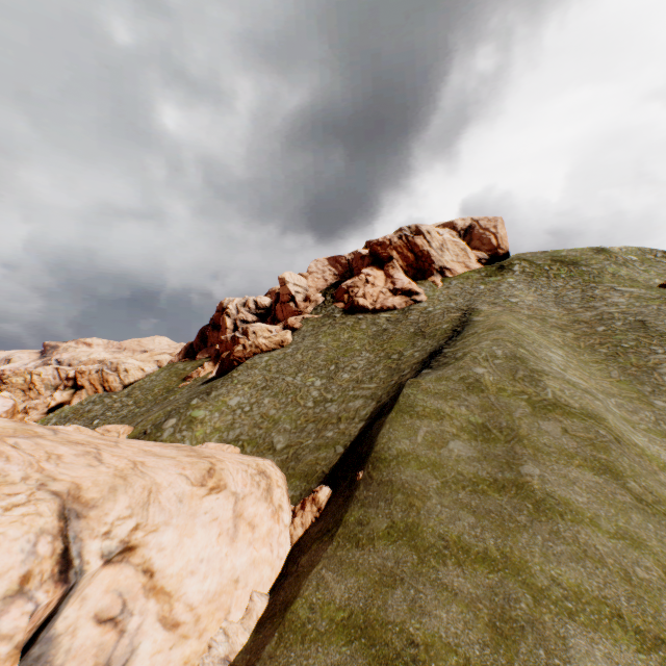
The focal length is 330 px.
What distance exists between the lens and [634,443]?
1493 cm

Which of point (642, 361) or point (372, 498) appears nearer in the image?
point (372, 498)

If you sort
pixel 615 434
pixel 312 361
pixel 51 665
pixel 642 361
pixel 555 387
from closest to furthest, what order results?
pixel 51 665
pixel 615 434
pixel 555 387
pixel 642 361
pixel 312 361

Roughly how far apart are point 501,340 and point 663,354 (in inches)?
486

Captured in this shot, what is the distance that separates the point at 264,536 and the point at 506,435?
1125 cm

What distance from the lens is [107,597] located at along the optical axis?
8.34m

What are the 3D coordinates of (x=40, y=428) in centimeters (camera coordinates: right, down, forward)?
(-1107, 360, 1259)

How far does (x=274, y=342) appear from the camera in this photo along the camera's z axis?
45719mm

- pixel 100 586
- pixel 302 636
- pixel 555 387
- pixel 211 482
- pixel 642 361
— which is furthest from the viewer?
pixel 642 361

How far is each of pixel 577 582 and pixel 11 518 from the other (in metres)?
13.9

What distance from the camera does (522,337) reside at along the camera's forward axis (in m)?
25.2

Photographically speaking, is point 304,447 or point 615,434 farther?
point 304,447

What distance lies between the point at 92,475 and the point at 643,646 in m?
14.7

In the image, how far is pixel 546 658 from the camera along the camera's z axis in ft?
24.2

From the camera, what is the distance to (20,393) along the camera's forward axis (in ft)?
209

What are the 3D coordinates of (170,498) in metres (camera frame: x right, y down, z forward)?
(-5.32, 5.42, 10.88)

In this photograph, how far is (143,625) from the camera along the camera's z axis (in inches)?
340

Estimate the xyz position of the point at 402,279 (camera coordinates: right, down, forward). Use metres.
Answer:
(11.04, -8.55, 53.12)

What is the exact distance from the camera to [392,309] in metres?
49.6

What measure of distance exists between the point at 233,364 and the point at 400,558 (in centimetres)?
3742

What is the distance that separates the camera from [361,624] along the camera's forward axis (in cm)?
866

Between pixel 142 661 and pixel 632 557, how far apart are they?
13.7m

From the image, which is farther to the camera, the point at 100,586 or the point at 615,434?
the point at 615,434
